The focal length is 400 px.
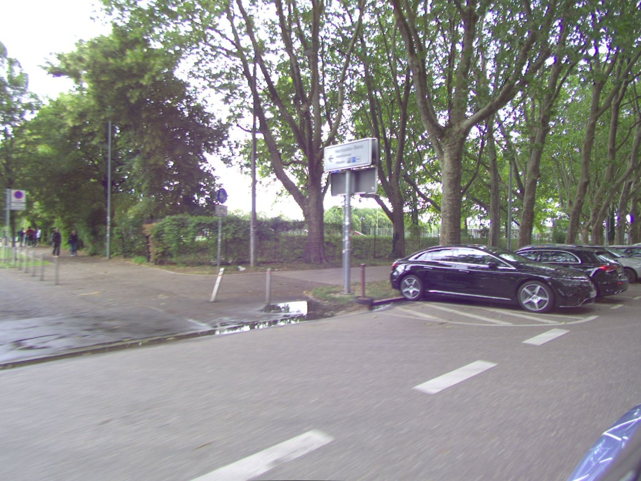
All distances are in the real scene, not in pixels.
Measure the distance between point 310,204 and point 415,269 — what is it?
31.2 feet

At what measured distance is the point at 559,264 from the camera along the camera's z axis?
9481 mm

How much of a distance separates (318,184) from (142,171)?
8.78m

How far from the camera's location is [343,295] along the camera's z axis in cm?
1070

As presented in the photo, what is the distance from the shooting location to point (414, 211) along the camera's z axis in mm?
41490

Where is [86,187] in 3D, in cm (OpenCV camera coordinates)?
(-1719, -374, 2823)

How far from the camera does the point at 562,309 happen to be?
9217 mm

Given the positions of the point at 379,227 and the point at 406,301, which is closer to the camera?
the point at 406,301

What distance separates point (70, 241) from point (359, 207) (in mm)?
18029

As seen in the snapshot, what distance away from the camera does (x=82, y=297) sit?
386 inches

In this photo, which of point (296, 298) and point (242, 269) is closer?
point (296, 298)

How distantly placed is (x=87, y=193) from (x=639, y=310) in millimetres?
29949

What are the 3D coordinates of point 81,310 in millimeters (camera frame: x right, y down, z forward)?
(-5221, 1459, 8397)

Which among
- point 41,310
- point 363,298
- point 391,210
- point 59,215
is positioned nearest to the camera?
point 41,310

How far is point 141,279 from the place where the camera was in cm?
1290

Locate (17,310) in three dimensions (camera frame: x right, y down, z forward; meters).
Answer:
(-6.53, 1.45, 8.20)

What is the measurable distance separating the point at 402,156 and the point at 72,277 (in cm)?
2412

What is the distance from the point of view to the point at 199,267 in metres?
16.5

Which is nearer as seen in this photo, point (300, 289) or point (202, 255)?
point (300, 289)

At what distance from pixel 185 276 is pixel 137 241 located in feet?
27.4

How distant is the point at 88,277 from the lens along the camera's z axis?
13.4 m

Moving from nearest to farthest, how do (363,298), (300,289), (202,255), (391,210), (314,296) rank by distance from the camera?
(363,298) < (314,296) < (300,289) < (202,255) < (391,210)

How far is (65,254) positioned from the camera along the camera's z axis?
24.4 metres
